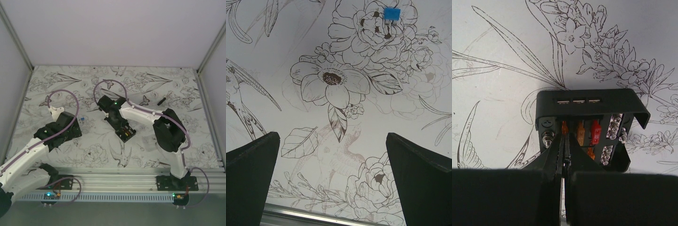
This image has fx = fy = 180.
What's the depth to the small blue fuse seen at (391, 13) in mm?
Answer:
About 221 mm.
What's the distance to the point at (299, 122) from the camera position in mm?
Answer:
About 233 mm.
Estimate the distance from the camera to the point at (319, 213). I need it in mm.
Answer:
About 261 mm.
